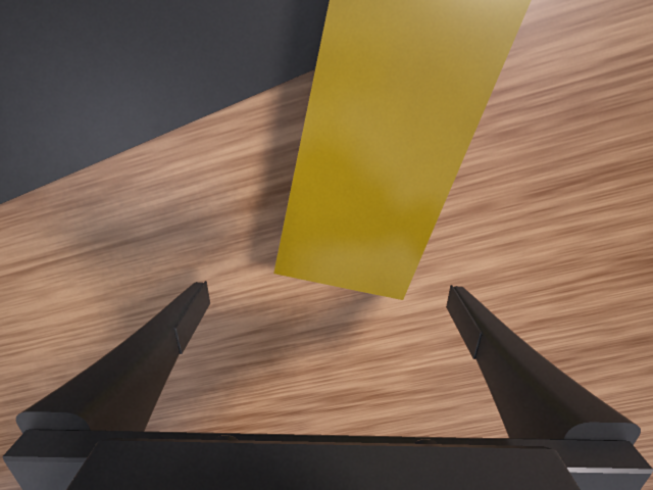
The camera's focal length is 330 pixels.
> What's the depth of the block @ (389, 134) in this frame? Don't use digits.
Ninety-seven millimetres.
> What's the depth of point (631, 341) in this frame? Don't use digits.
One hundred eighty-three millimetres.
> What's the depth of point (134, 22) in this frame? Don't use digits.
One hundred fourteen millimetres.
> What's the depth of point (596, 394) in this frame? Don't use digits.
Two hundred two millimetres.
> What's the depth of point (144, 178) in this frame? Don't use digits.
One hundred forty-one millimetres.
> What's the depth of point (313, 354) in this frame? Don't use digits.
One hundred eighty-seven millimetres.
> Which is the more distant of point (60, 345) and point (222, 51)?
Point (60, 345).
